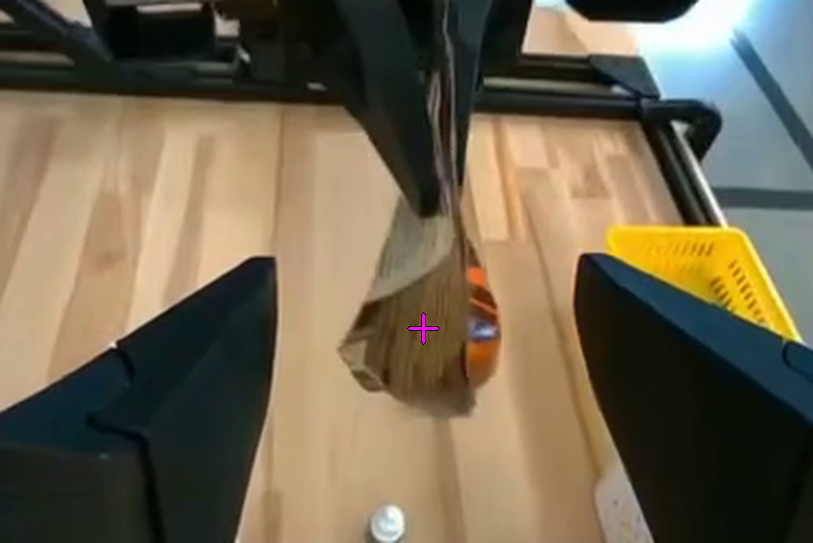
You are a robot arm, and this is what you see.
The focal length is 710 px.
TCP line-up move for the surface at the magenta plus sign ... Left by 0.0 cm and down by 2.9 cm.
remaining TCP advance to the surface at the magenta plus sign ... 3.4 cm.
